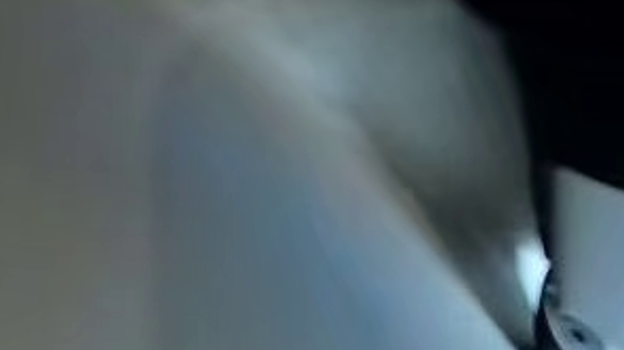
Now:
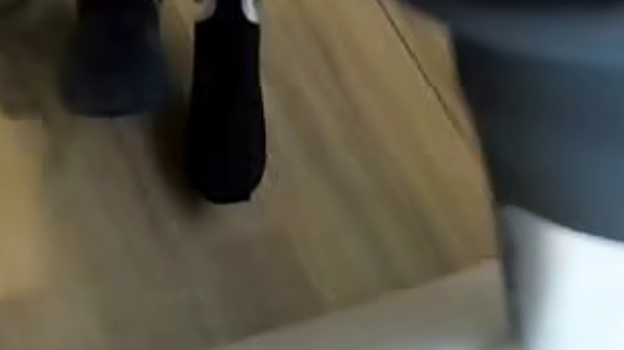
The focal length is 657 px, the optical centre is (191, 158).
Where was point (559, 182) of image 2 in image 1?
on the gripper
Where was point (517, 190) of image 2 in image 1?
on the gripper
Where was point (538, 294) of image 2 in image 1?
on the gripper
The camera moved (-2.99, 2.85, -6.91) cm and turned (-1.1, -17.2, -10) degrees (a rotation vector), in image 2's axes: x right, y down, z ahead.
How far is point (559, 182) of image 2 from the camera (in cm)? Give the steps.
In image 1: it moves with the camera, so can't triangulate
Depth by eye ≈ 7.2 cm
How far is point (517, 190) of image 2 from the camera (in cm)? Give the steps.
In image 1: it moves with the camera, so can't triangulate
Depth by eye ≈ 7.8 cm
